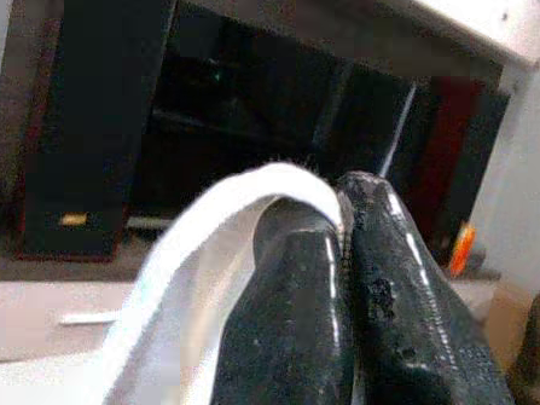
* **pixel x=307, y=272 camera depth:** 6.4 cm.
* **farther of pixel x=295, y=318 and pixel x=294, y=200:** Pixel x=294, y=200.
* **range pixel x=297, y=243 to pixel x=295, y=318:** 1.1 cm.
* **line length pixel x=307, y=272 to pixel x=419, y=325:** 1.5 cm.
